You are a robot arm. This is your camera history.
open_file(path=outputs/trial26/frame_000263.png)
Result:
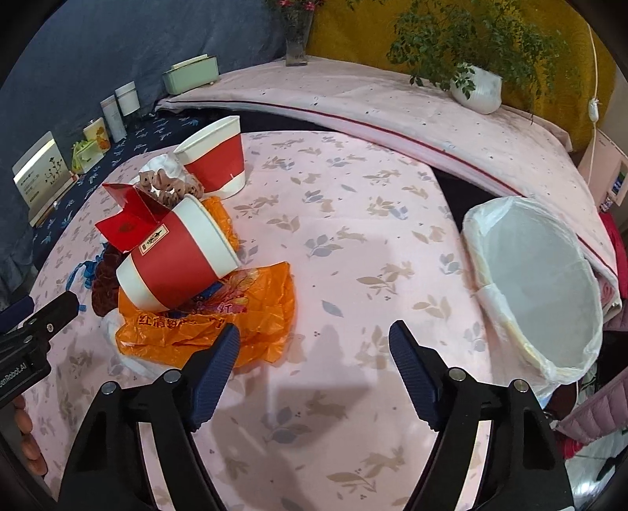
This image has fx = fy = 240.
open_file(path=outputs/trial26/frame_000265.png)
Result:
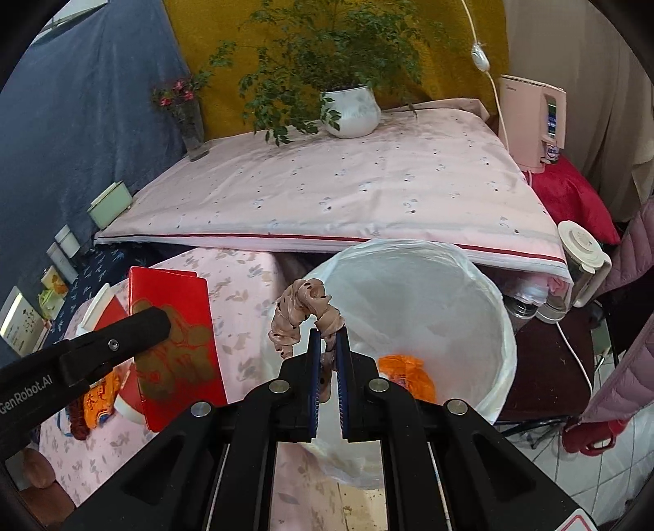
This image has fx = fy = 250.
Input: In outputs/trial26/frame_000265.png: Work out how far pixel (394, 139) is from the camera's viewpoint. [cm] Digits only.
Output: 54
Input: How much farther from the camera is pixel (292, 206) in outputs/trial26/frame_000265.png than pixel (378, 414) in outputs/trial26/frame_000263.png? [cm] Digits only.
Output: 25
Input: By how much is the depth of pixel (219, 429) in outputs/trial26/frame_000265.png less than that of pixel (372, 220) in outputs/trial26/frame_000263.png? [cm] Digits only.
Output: 18
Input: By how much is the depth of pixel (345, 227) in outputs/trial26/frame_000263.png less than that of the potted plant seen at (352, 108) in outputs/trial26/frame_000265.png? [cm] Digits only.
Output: 28
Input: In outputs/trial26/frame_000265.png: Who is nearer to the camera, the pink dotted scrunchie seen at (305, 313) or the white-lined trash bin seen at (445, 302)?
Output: pink dotted scrunchie
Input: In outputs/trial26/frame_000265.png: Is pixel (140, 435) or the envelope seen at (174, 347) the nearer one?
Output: envelope seen at (174, 347)
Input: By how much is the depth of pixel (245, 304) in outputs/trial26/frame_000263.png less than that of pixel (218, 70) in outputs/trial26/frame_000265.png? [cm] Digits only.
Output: 54
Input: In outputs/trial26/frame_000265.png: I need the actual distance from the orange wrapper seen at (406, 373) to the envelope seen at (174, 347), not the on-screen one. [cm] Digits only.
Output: 37
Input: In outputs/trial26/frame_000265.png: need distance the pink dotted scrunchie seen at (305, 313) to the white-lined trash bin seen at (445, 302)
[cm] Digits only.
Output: 24
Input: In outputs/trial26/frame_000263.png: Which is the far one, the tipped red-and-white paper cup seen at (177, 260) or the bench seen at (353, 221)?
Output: bench
